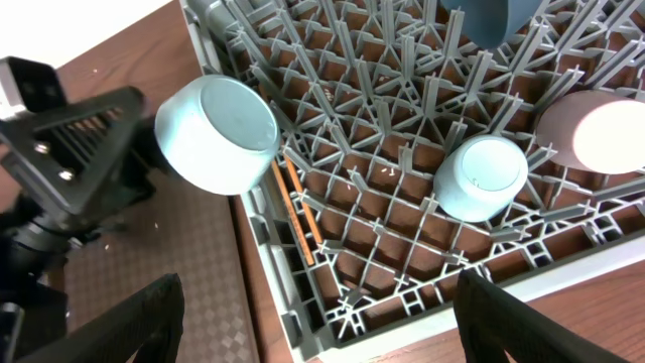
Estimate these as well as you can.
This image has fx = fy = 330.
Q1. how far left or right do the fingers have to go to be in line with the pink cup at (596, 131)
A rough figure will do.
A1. Maybe 212 millimetres to the right.

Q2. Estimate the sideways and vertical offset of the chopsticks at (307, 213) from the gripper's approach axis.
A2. Aligning the claw with the chopsticks at (307, 213) in the gripper frame takes 15 millimetres to the left and 124 millimetres down.

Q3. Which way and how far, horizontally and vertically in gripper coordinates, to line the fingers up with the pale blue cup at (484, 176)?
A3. Move 132 millimetres to the right and 36 millimetres down.

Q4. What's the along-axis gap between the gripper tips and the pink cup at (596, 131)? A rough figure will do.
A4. The pink cup at (596, 131): 172 millimetres.

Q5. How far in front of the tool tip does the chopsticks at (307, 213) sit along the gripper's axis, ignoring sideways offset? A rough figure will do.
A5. 261 millimetres in the pointing direction.

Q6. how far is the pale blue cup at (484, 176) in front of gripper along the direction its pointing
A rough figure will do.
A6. Approximately 169 millimetres.

